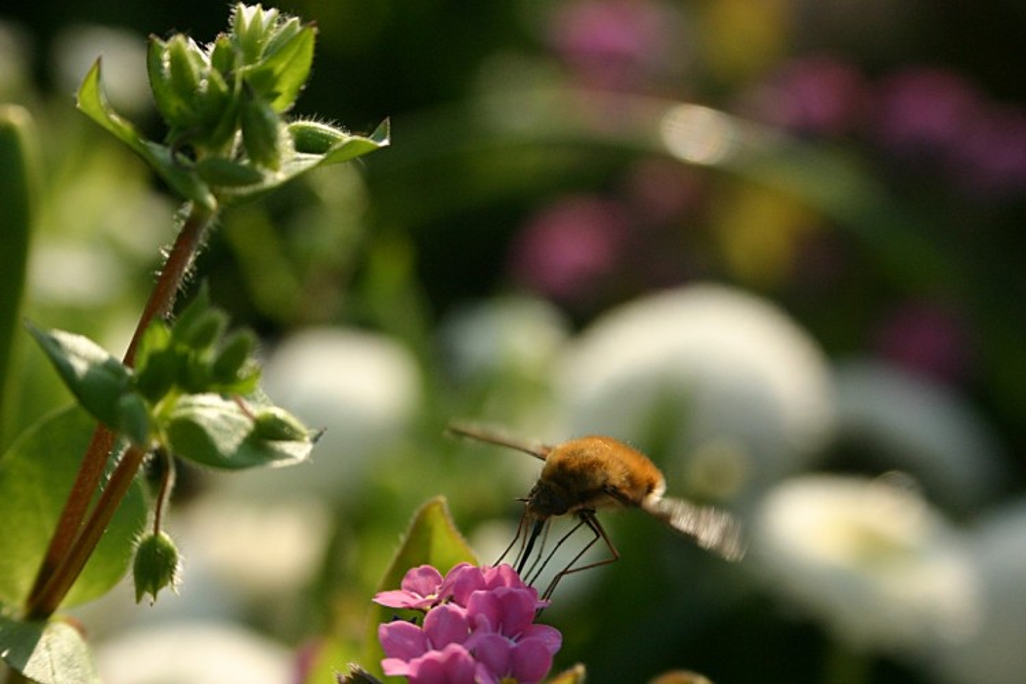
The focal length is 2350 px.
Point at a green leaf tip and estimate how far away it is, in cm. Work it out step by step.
Position in the image: (96, 382)
Endpoints: (26, 322), (148, 443)
Apparent span = √((148 - 26)² + (443 - 322)²) = 172 px
True span ≈ 1.1 cm
Depth = focal length × true span / apparent span = 2350 × 1.1 / 172 = 15.0 cm
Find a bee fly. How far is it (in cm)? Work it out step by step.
Position in the image: (597, 490)
Endpoints: (449, 430), (739, 528)
Apparent span = √((739 - 449)² + (528 - 430)²) = 306 px
True span ≈ 2.4 cm
Depth = focal length × true span / apparent span = 2350 × 2.4 / 306 = 18.4 cm
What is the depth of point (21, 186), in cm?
21.2
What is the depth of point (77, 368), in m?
0.150
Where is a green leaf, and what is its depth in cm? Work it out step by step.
Position in the image: (413, 553)
Endpoints: (361, 664), (448, 506)
Apparent span = √((448 - 361)² + (664 - 506)²) = 180 px
True span ≈ 1.4 cm
Depth = focal length × true span / apparent span = 2350 × 1.4 / 180 = 18.3 cm
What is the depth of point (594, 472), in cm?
18.5
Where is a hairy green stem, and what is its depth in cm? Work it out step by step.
Position in the image: (103, 442)
Endpoints: (45, 614), (197, 208)
Apparent span = √((197 - 45)² + (614 - 208)²) = 434 px
True span ≈ 3.0 cm
Depth = focal length × true span / apparent span = 2350 × 3.0 / 434 = 16.2 cm
